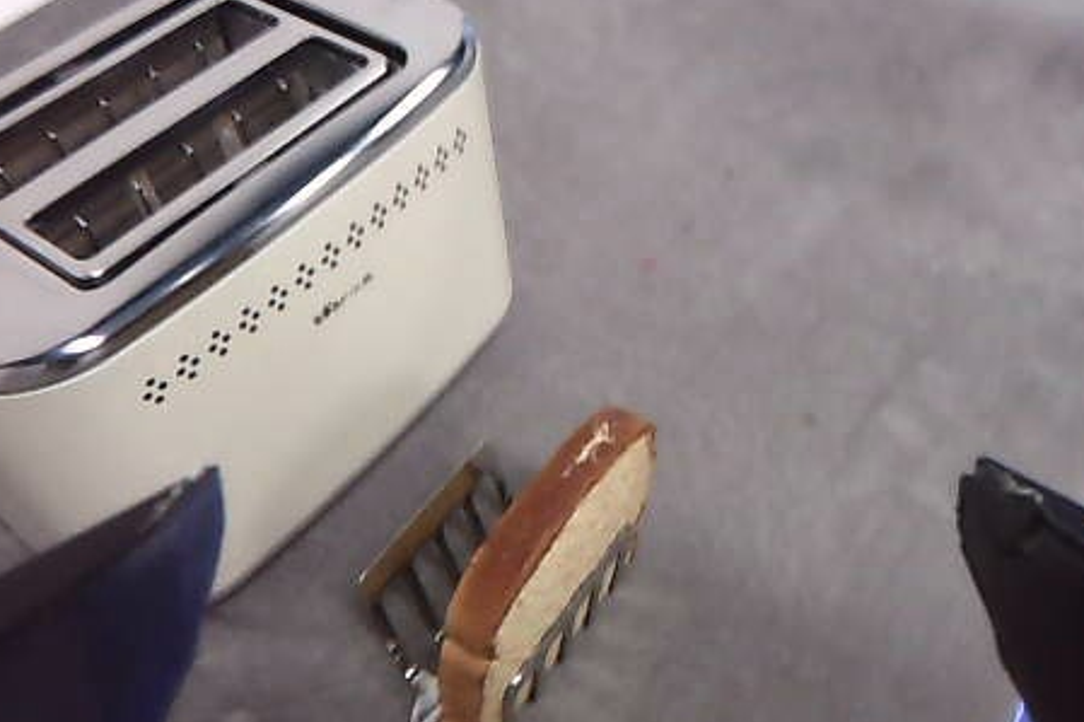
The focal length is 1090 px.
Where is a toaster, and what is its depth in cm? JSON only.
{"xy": [206, 240], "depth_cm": 37.5}
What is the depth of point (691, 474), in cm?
51.6
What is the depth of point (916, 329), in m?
0.57
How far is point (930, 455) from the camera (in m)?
0.52
